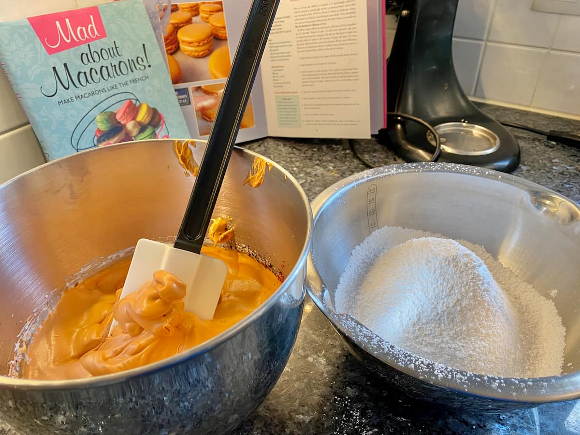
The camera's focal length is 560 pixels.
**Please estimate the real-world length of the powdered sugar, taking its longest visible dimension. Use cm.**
15.6 centimeters.

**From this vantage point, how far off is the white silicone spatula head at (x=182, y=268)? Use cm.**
36.2 centimeters.

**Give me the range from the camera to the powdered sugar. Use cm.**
37.1 centimeters.

